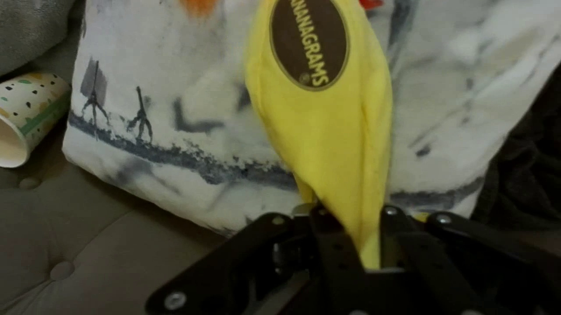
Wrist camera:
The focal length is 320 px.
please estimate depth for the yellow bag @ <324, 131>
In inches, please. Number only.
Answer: 5.7
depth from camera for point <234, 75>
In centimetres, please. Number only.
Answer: 22.5
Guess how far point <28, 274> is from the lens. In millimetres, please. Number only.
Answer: 299
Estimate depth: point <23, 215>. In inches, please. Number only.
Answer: 13.4
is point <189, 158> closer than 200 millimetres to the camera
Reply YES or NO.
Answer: NO
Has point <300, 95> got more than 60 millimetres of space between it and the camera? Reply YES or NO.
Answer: YES
